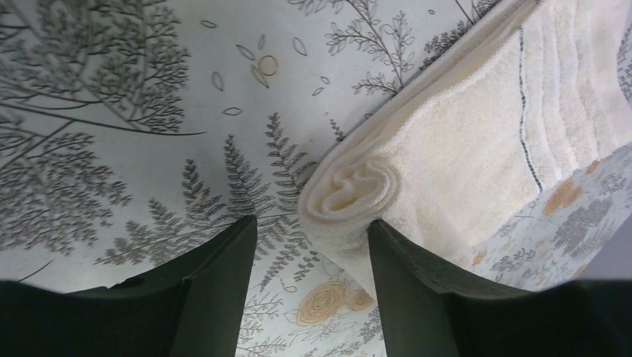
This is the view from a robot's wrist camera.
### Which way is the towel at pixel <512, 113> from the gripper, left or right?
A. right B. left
A

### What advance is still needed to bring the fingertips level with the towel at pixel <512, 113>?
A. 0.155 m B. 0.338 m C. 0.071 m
C

